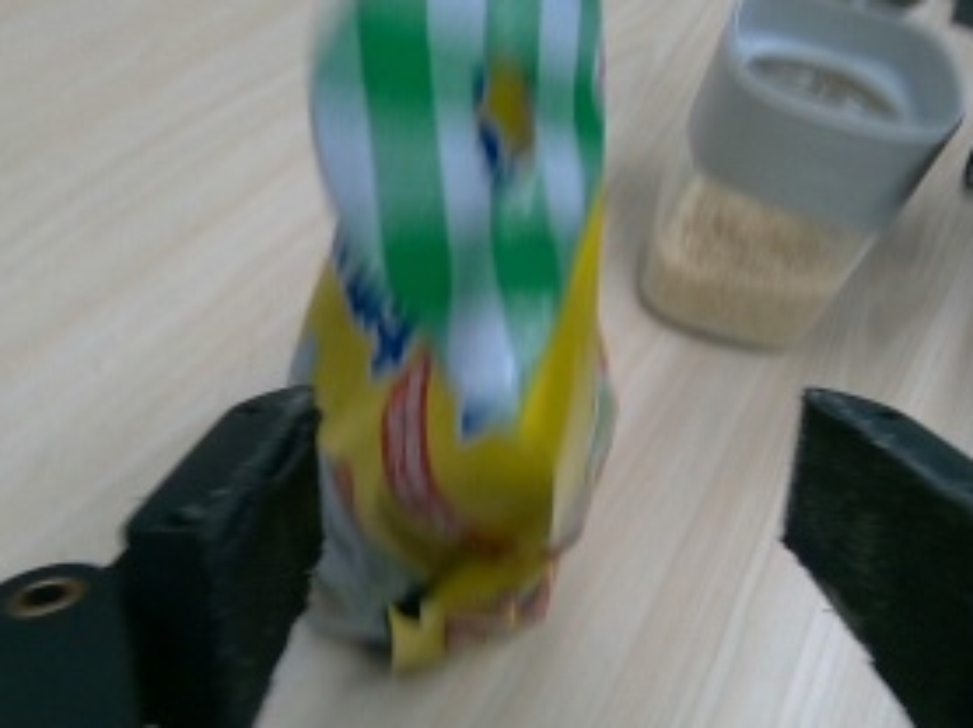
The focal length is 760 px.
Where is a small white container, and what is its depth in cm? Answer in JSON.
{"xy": [740, 225], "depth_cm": 25.6}
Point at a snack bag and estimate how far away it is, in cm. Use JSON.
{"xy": [425, 383], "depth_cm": 12.7}
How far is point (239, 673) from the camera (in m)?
0.07
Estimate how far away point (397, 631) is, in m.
0.17
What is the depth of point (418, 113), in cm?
11.0
